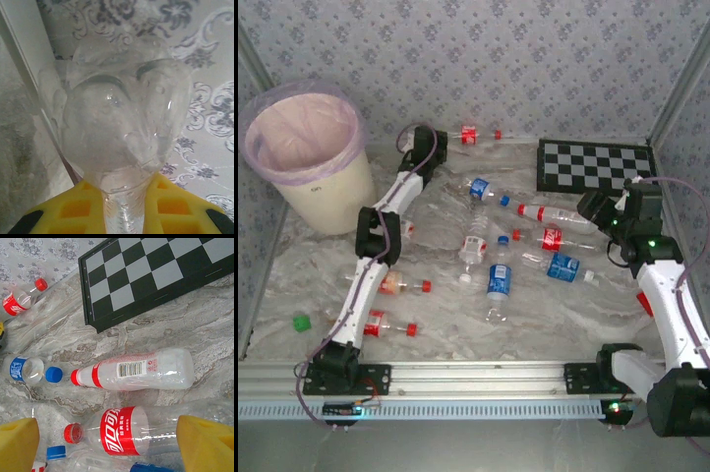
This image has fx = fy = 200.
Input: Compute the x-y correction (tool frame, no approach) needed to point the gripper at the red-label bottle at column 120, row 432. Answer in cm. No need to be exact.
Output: 2 cm right / 12 cm down.
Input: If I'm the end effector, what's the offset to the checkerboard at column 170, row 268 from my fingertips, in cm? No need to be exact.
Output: 10 cm right / 6 cm up / 26 cm forward.
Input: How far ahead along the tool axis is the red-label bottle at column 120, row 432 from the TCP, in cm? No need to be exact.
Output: 11 cm.
